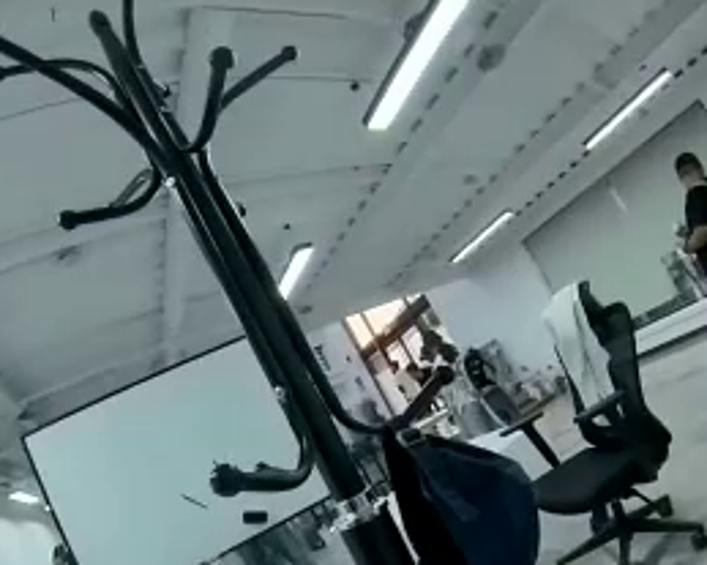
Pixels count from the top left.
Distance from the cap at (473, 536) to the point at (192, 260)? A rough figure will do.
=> 3.3m
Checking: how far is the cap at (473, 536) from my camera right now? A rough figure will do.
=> 0.3m
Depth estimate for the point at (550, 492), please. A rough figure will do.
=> 1.5m
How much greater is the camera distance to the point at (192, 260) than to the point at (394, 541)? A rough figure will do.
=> 3.0m
